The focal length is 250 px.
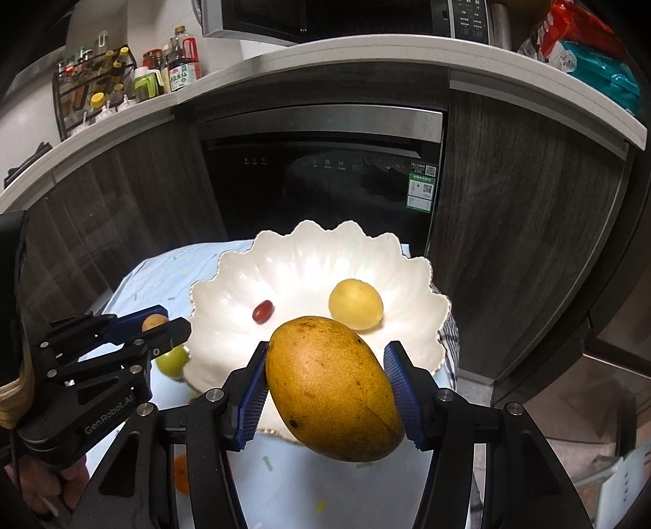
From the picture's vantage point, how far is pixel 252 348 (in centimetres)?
28.1

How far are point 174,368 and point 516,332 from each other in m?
0.641

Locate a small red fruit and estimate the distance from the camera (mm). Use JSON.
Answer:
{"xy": [262, 311], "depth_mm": 300}

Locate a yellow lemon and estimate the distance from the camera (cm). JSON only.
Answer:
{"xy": [355, 304], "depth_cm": 25.9}

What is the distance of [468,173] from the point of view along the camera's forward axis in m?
0.320

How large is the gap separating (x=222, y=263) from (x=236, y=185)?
374 millimetres

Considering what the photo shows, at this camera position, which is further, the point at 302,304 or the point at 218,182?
the point at 218,182

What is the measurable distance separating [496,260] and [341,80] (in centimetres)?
40.9

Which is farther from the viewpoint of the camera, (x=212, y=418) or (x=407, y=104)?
(x=407, y=104)

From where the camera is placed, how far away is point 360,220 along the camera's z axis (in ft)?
1.596

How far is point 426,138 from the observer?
1.039 feet

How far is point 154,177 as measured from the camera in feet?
1.639

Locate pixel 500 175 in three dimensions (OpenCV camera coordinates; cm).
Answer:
(26.0, -15.8, 29.2)

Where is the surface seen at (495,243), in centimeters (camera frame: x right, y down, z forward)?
(29.1, -6.3, 36.6)

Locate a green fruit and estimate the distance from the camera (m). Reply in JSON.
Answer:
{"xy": [173, 362], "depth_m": 0.236}

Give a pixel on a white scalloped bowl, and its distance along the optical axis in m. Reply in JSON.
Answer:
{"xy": [411, 264], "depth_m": 0.289}

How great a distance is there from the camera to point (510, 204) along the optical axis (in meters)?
0.309

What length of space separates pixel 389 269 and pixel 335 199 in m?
0.233

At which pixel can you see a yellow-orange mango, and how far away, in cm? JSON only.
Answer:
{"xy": [333, 390], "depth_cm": 8.5}

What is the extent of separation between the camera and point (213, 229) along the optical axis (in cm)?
75.1

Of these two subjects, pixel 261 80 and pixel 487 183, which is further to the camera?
pixel 261 80

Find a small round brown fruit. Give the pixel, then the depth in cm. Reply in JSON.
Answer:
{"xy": [154, 323], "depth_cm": 14.2}

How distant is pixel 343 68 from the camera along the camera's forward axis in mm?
292
